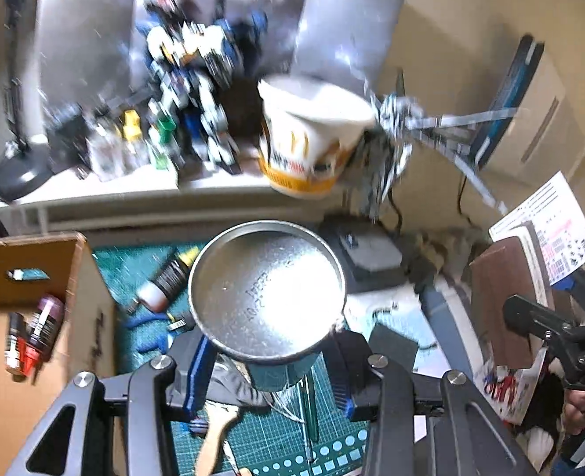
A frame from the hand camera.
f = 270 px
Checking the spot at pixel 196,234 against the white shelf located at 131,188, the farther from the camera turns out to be the spot at pixel 196,234.
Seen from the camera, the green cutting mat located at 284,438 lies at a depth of 290 millimetres.
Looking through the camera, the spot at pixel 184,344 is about 85 millimetres away.
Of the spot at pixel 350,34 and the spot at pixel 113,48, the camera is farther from the spot at pixel 350,34.
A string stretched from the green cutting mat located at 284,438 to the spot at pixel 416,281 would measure 656 millimetres.
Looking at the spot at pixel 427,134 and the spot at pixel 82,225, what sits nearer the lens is the spot at pixel 427,134.
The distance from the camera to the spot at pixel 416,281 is 793 millimetres.
